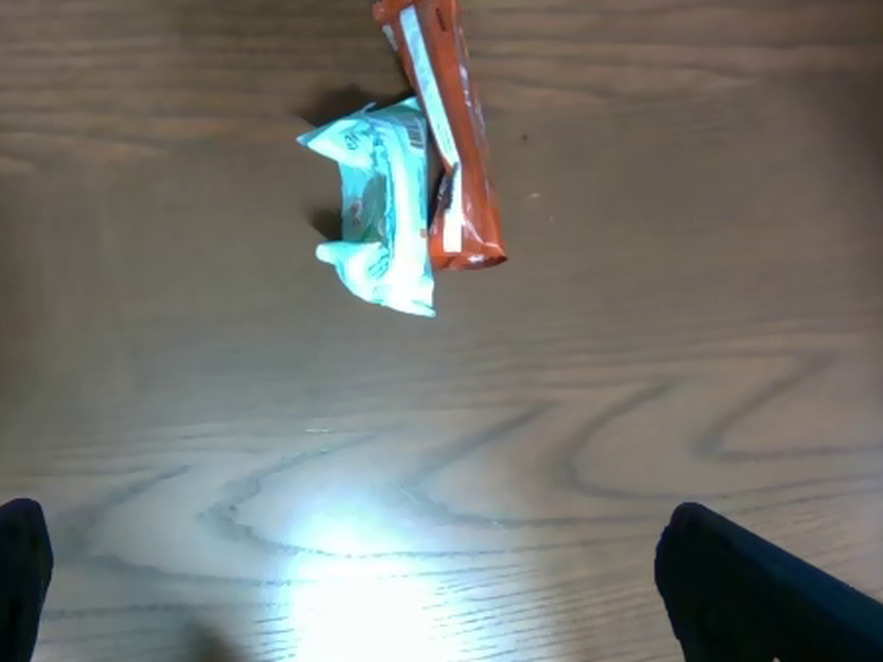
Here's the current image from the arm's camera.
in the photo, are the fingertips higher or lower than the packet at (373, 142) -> lower
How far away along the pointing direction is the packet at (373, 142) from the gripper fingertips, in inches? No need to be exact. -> 11
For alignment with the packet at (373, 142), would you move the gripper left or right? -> right
